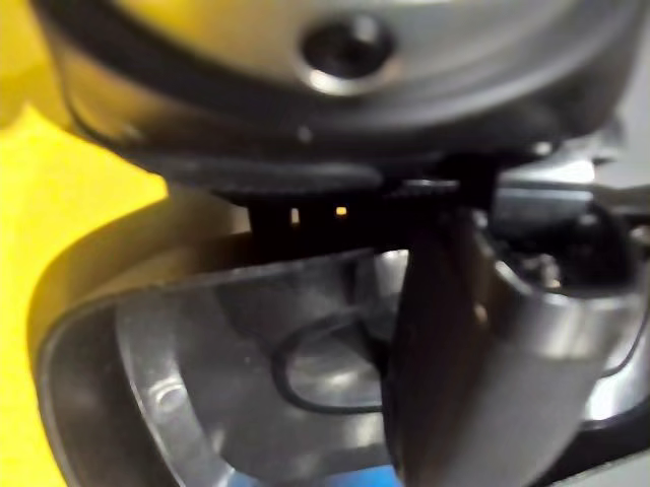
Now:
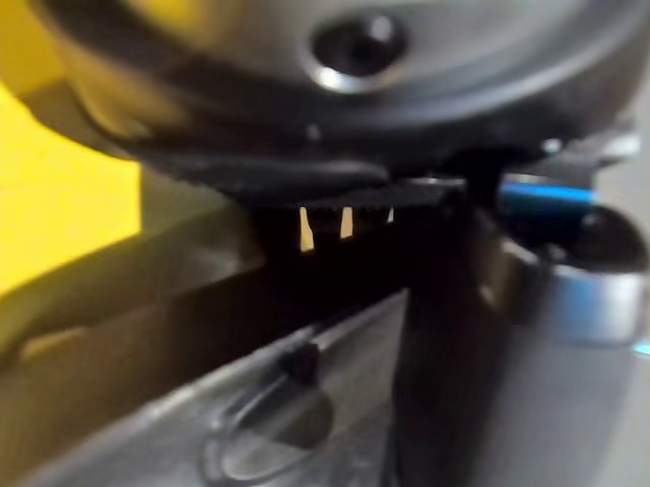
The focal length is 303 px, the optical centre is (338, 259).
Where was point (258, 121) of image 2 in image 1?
moved
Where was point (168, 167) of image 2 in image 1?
on the gripper
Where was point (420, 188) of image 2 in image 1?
on the gripper
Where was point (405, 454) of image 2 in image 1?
on the gripper
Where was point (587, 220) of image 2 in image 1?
on the gripper
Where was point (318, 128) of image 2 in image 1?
moved
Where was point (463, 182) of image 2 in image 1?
on the gripper
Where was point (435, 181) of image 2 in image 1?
on the gripper
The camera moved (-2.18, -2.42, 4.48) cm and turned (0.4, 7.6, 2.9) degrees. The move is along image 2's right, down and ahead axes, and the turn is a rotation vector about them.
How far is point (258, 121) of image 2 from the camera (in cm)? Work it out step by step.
Match in image 1: it moved, so can't triangulate
Depth: about 4.8 cm
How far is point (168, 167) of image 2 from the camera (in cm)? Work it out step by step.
Match in image 1: it moves with the camera, so can't triangulate
Depth: about 5.8 cm
